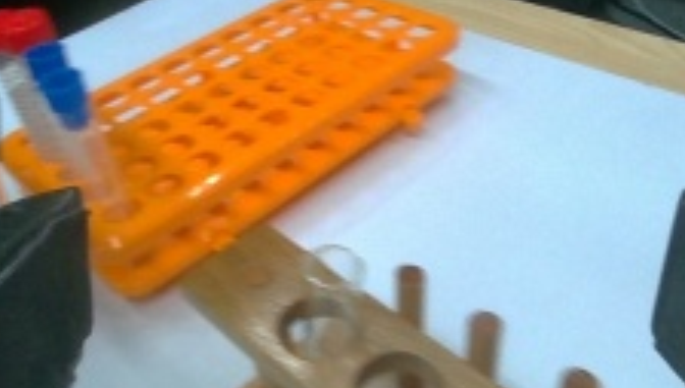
The depth of point (x=613, y=19) is 68.8 inches.
Point (x=322, y=47) has a depth from the camera of 15.1 inches.
In this image, the depth of point (x=417, y=209) is roughly 13.5 inches.
Measured from the camera, the farther of point (x=484, y=59) and point (x=637, y=267) is point (x=484, y=59).
The distance between the lens and point (x=405, y=74) is 14.4 inches.
